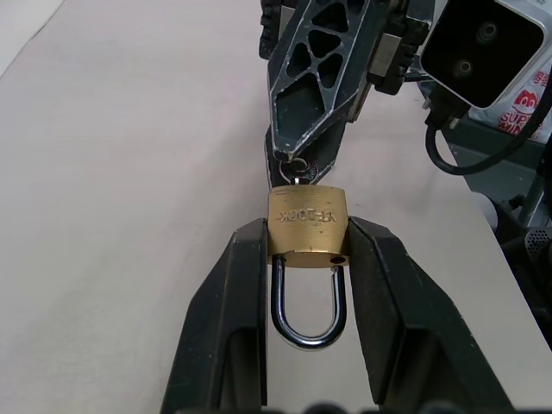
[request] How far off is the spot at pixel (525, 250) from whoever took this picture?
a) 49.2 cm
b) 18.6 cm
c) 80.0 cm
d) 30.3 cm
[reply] d
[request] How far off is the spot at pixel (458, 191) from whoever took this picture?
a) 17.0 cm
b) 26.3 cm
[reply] b
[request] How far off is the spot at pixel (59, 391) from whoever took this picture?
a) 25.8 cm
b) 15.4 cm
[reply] b
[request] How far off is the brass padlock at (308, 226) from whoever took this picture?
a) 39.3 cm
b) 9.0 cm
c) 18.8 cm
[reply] b
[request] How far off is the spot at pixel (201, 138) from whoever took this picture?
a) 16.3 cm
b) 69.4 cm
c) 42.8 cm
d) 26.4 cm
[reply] d
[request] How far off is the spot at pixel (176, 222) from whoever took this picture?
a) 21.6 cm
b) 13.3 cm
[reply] a
